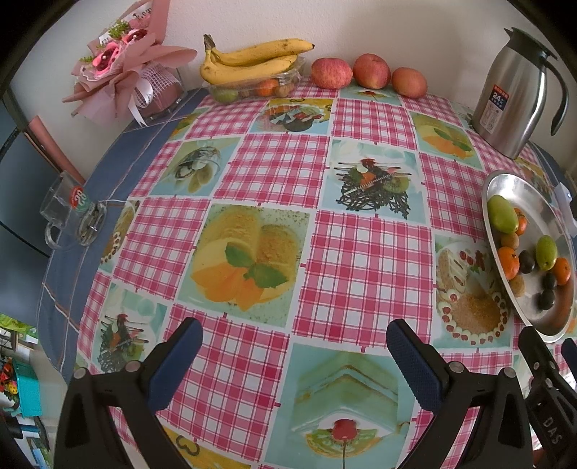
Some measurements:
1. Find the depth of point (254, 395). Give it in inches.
approx. 6.1 inches
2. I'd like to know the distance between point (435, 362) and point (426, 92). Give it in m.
approx. 0.475 metres
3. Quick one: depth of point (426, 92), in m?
approx. 0.291 metres
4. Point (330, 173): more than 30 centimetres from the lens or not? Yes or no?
no
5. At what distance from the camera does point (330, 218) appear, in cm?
approx. 21.7 centimetres
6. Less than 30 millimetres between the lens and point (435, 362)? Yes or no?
no
